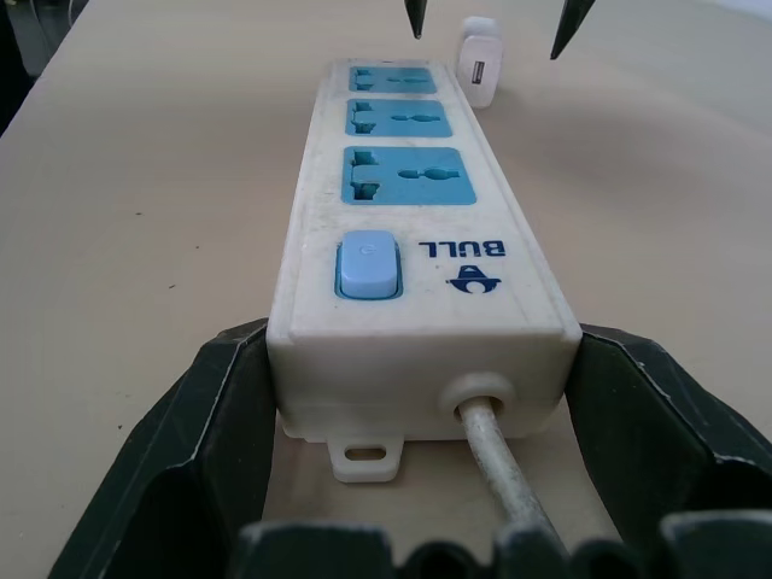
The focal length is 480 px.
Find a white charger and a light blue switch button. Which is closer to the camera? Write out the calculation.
White charger: at (480, 51), depth ≈ 21.0 cm
Light blue switch button: at (368, 252), depth ≈ 8.9 cm
Depths: 8.9 < 21.0
Answer: light blue switch button
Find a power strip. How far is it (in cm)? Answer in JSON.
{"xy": [419, 304], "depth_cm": 8.4}
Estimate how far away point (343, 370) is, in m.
0.08
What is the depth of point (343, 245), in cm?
9.0
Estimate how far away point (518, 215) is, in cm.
10.5
